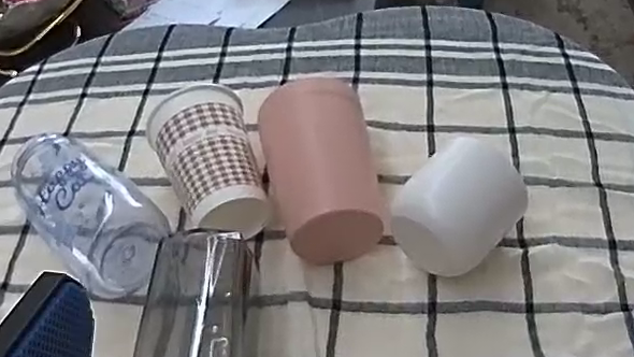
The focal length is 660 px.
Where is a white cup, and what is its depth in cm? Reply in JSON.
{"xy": [459, 205], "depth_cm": 36.9}
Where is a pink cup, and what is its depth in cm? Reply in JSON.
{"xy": [315, 143], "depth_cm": 40.7}
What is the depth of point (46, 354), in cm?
8.9
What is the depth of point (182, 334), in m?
0.298
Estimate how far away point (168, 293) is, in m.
0.321
